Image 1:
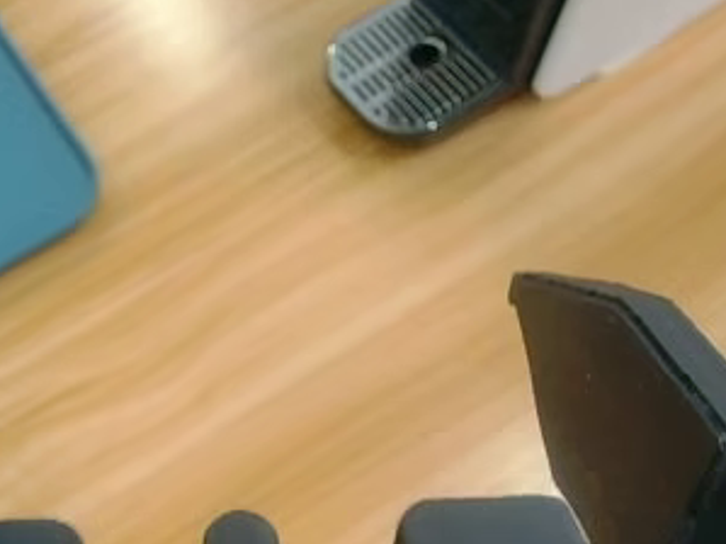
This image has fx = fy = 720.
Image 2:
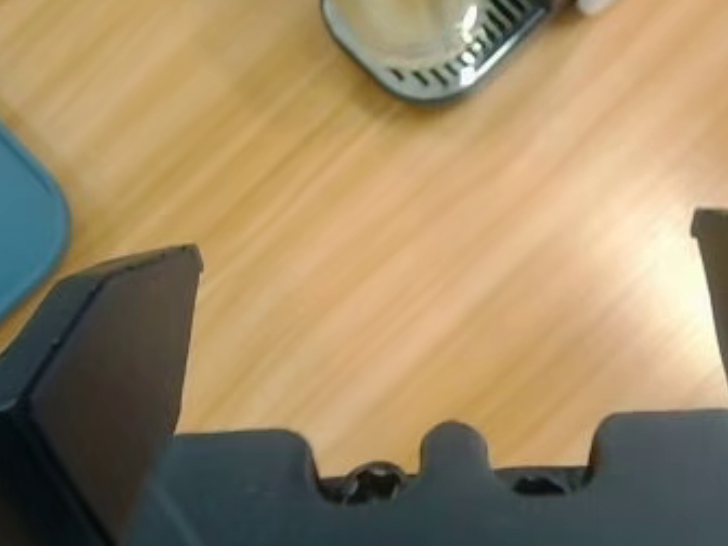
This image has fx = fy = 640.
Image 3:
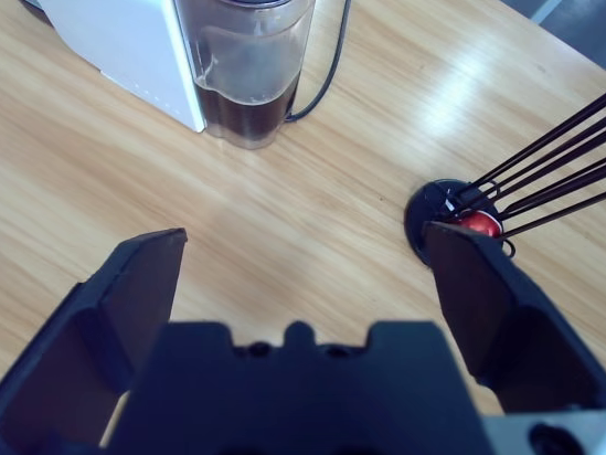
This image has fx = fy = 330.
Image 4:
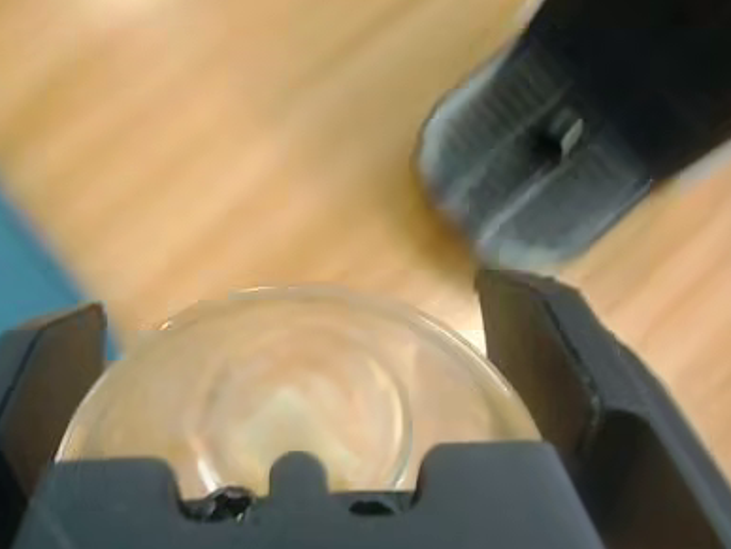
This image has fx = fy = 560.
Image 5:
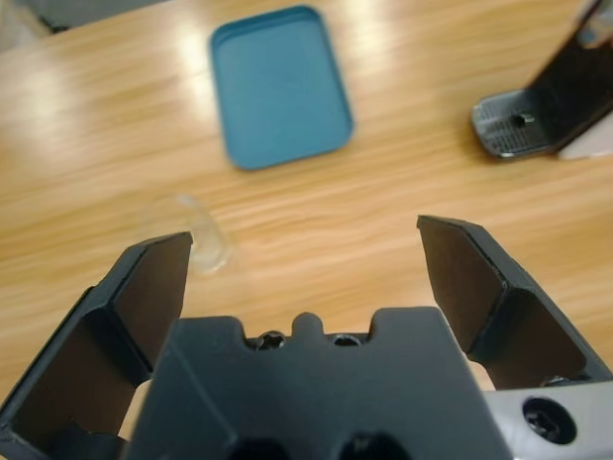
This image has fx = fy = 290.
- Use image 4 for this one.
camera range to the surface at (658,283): 10.4 inches
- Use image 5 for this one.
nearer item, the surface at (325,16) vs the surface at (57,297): the surface at (57,297)
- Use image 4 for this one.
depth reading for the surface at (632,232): 10.6 inches
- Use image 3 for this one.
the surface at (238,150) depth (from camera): 13.8 inches
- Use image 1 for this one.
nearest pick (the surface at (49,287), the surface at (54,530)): the surface at (54,530)
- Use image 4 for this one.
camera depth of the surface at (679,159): 9.5 inches
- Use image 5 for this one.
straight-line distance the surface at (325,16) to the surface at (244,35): 4.8 inches
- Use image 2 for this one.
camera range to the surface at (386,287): 11.7 inches
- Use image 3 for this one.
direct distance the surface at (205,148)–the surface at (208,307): 6.4 inches
